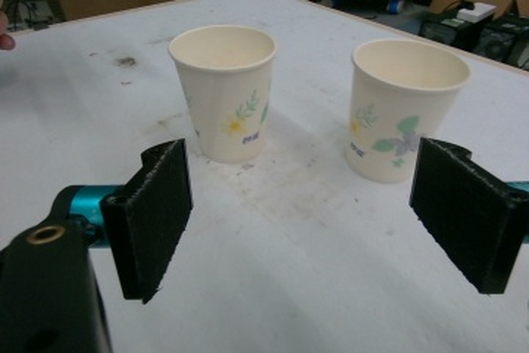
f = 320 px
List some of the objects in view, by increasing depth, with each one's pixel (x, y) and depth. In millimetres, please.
white paper cup: [403, 90]; 174 mm
white paper cup: [224, 71]; 184 mm
black electronic box: [445, 28]; 1383 mm

